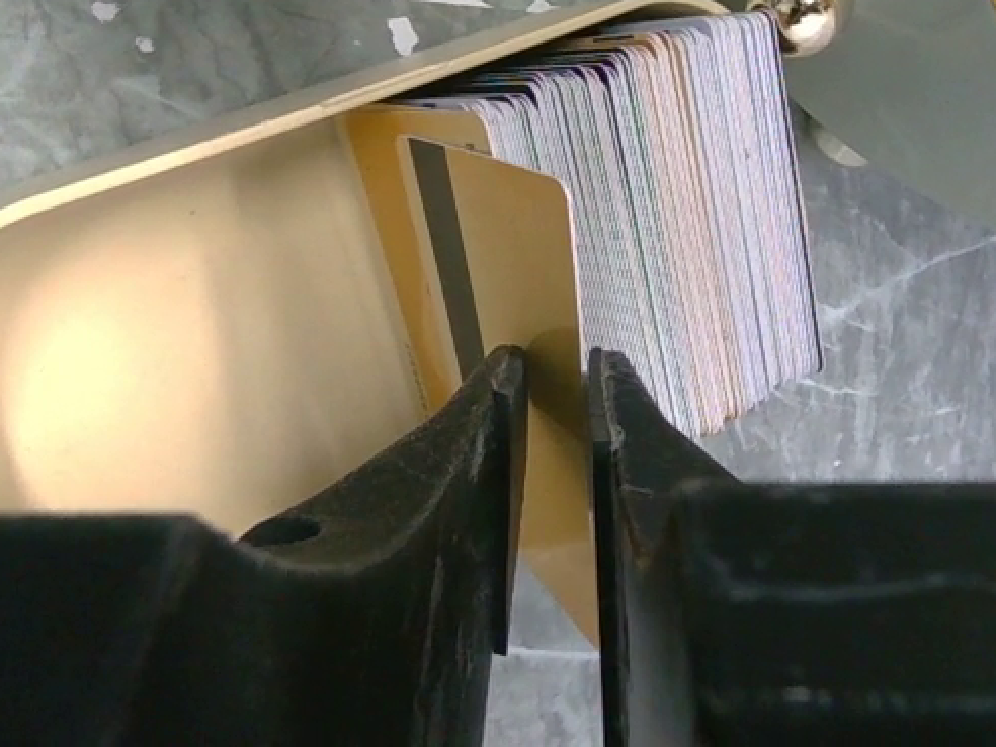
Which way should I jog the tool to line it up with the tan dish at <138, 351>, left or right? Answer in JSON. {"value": "left"}
